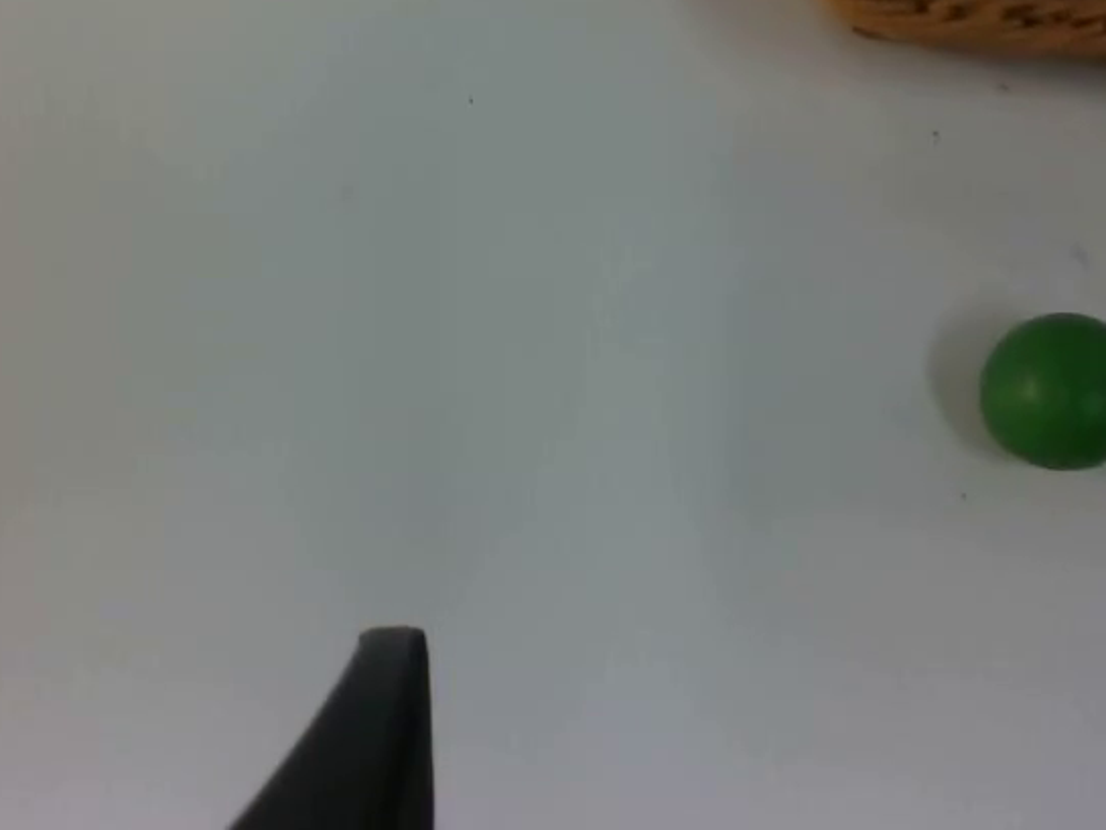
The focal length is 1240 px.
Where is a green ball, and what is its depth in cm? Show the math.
Pixel: (1046, 388)
Edge pixels: (1042, 315), (1042, 467)
Apparent span = 467 − 315 = 152 px
Physical span ≈ 4.3 cm
Distance from the camera = focal length × physical span ÷ apparent span = 1240 × 4.3 ÷ 152 = 35.1 cm
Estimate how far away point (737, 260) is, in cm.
38.4
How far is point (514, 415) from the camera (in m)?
0.366
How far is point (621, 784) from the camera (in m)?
0.340
